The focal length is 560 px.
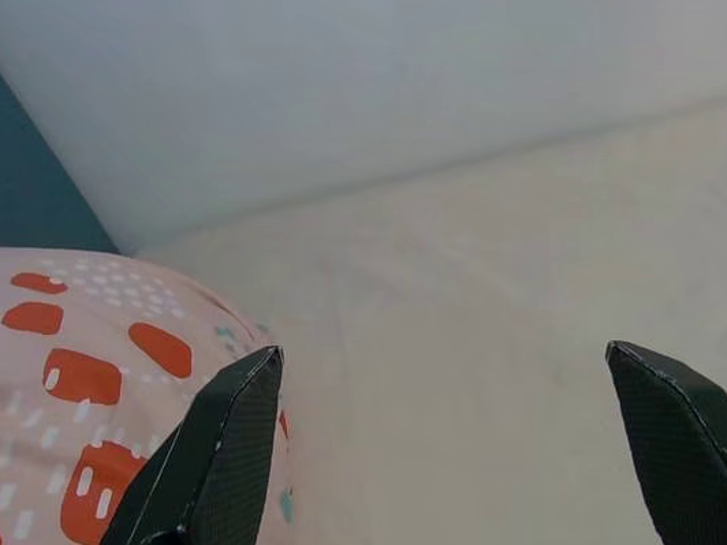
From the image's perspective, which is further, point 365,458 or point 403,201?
point 403,201

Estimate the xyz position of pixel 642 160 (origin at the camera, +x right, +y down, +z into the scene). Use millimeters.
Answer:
(412, -165, 795)

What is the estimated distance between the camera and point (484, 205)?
80.2cm

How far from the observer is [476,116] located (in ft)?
2.692

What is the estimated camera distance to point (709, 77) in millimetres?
803

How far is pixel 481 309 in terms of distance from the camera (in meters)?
0.630

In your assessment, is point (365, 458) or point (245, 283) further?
point (245, 283)

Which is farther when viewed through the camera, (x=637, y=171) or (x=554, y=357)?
(x=637, y=171)

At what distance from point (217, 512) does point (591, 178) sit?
82.2cm

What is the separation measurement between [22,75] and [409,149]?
0.559m

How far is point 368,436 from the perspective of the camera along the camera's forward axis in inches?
20.79

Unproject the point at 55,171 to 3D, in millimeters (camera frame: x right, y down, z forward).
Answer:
(-457, -150, 846)

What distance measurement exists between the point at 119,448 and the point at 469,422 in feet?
0.992

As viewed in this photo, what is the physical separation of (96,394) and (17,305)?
0.101 metres

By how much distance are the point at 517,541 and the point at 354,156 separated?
0.589m

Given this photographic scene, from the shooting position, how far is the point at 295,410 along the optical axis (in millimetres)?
571

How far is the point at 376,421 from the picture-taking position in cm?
54.0

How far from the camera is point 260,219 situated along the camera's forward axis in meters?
0.893

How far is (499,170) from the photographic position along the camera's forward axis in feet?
2.754

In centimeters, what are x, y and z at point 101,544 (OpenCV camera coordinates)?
(-3.1, 3.2, 6.6)

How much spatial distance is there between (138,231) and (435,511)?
0.667 meters
